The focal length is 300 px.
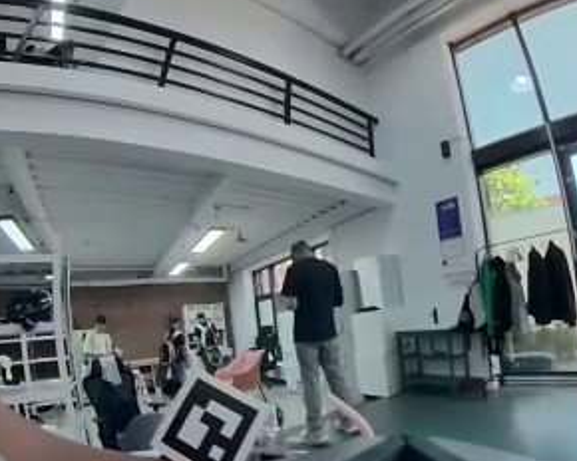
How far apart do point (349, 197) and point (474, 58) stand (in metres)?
2.467

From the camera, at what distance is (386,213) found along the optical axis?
3671 mm

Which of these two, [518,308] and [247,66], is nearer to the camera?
[518,308]

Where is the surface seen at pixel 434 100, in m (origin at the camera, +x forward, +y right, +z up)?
(3.288, 1.634, 1.665)

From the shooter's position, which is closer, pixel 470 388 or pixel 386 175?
pixel 470 388

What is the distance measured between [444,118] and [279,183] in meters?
2.015

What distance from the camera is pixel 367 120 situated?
13.123 ft

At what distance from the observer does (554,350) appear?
1941mm

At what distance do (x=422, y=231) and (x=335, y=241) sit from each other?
157.1cm

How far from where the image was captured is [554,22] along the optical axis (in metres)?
2.306

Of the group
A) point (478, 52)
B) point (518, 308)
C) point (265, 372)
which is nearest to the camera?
point (518, 308)

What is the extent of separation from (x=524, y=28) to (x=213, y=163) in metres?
3.807

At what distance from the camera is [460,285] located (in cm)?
265.7

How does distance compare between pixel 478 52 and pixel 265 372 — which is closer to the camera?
pixel 478 52

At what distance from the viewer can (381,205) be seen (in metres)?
3.706

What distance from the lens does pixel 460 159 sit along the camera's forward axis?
2.870m

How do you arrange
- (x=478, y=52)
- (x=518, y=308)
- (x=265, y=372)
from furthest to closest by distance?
(x=265, y=372) → (x=478, y=52) → (x=518, y=308)

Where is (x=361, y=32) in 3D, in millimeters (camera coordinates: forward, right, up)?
(4287, 870, 3067)

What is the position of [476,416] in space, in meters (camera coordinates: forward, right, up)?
(1.768, 1.409, -1.507)

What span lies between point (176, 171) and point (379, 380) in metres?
3.125

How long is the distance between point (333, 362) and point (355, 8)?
5013 mm

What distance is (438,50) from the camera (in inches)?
131.89

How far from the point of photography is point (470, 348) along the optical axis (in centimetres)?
242.0
